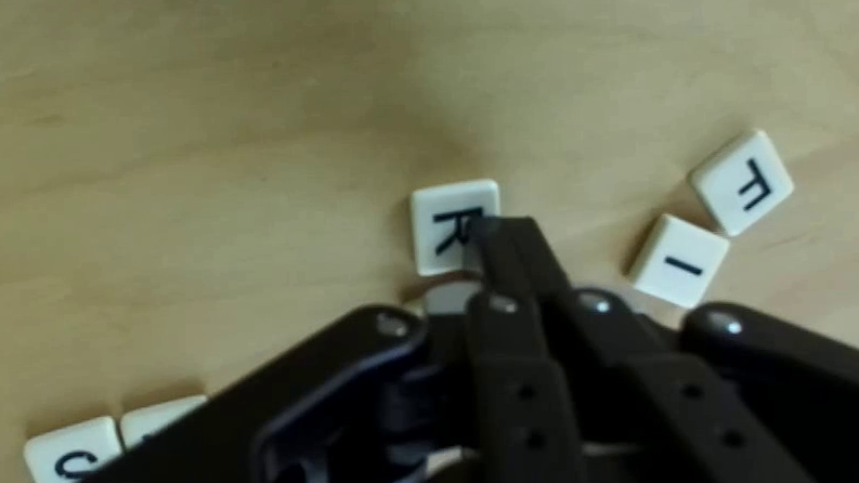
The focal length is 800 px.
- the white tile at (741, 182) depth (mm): 179
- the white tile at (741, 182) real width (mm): 20
